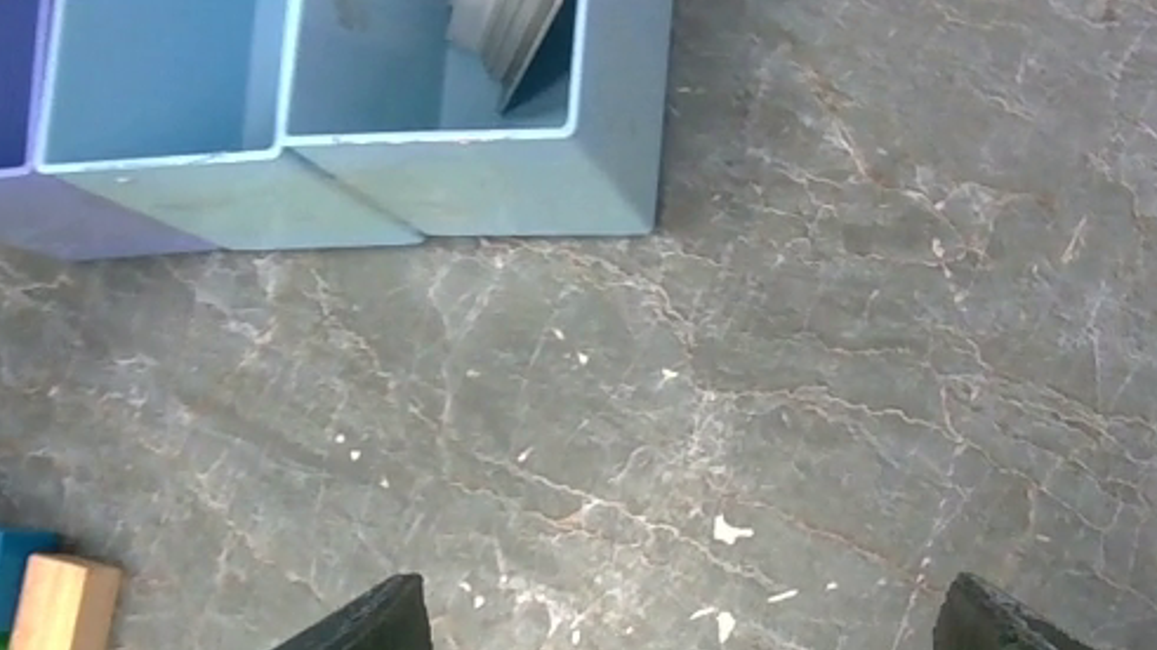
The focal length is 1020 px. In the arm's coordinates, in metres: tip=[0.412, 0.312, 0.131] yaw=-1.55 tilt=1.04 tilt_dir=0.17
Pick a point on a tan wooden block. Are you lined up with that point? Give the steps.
Tan wooden block: pixel (62, 627)
Spot straight below the gripper: (803, 602)
Error right in the picture ≈ -0.229 m
Error up in the picture ≈ -0.006 m
Picture right, in the arm's axes = (cos(yaw), sin(yaw)) = (cos(-1.55), sin(-1.55)) = (0.021, -1.000)
Picture up, in the arm's axes = (-sin(yaw), cos(yaw)) = (1.000, 0.021)
Move = error right * picture right + error up * picture up = -0.229 * (0.021, -1.000) + (-0.006) * (1.000, 0.021) = (-0.011, 0.229) m
Goal = tip + move = (0.412, 0.312) + (-0.011, 0.229) = (0.401, 0.541) m
Length of the move = sqrt((-0.011)^2 + 0.229^2) = 0.229 m
Lined up (within 0.02 m)? 0.229 >= 0.02, so no
